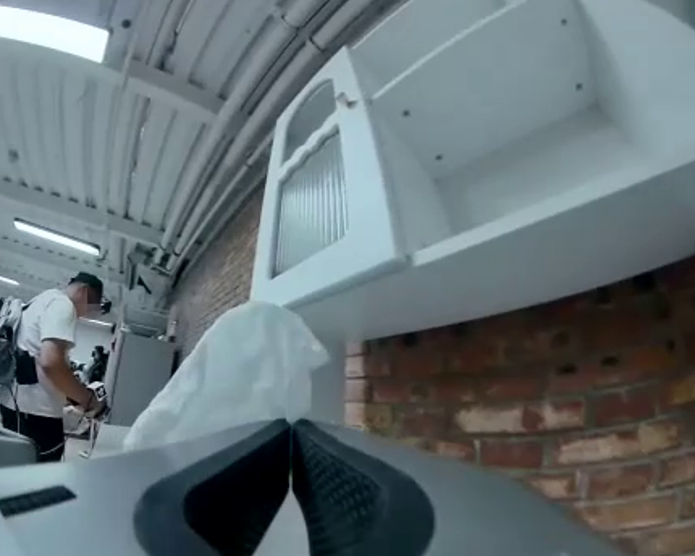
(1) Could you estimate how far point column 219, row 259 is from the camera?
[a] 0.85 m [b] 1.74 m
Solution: b
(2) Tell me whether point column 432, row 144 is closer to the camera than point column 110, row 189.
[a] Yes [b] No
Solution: a
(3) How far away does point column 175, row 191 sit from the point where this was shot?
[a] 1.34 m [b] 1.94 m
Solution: b
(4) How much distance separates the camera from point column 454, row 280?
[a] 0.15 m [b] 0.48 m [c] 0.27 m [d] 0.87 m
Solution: c
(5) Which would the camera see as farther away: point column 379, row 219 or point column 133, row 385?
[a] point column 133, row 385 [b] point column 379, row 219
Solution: a
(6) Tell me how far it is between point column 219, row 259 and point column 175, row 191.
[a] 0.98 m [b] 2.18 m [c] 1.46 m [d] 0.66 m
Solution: a
